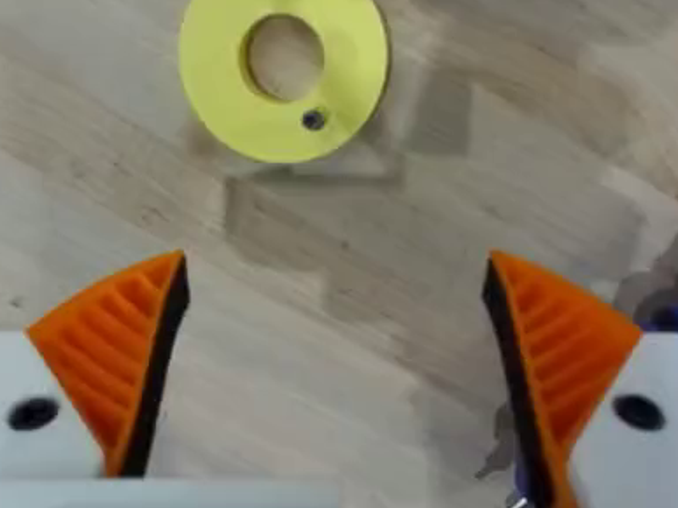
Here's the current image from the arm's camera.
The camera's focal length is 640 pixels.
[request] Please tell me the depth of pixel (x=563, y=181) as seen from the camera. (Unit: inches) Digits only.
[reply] 11.3
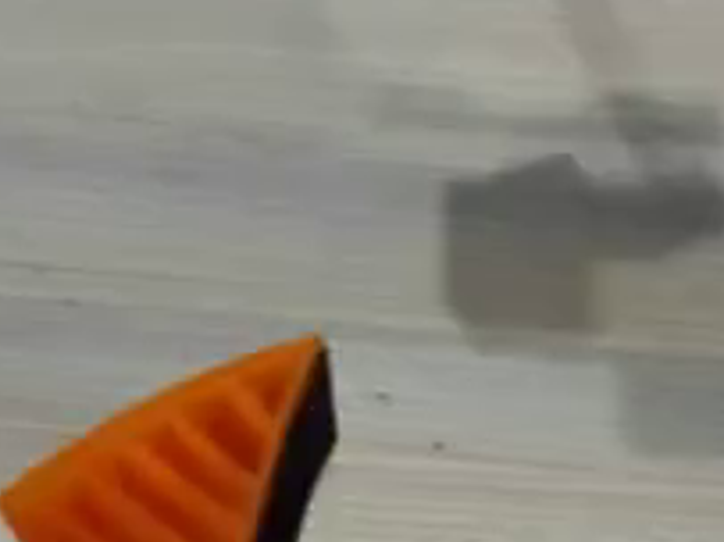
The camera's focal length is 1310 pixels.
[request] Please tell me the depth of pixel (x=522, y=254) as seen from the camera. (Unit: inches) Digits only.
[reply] 13.5
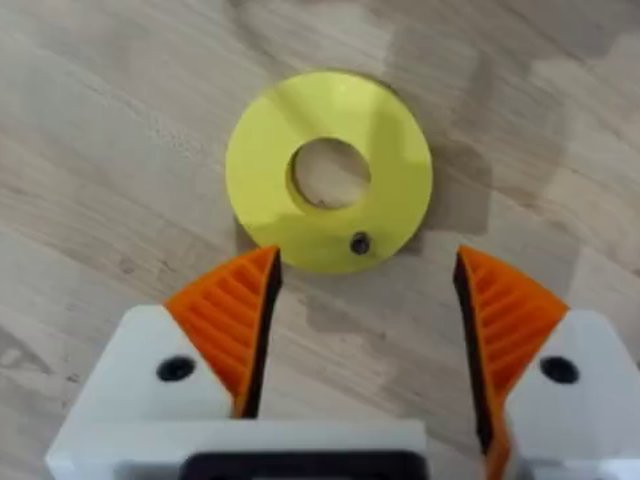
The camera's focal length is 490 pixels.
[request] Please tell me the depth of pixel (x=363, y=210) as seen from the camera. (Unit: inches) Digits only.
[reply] 8.3
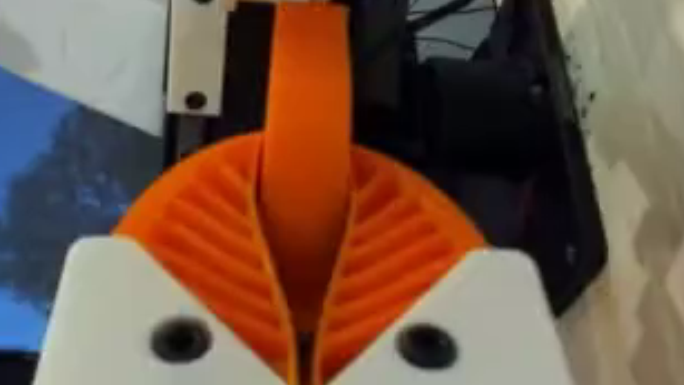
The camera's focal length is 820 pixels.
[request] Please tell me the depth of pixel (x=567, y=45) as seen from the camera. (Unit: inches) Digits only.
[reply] 17.1
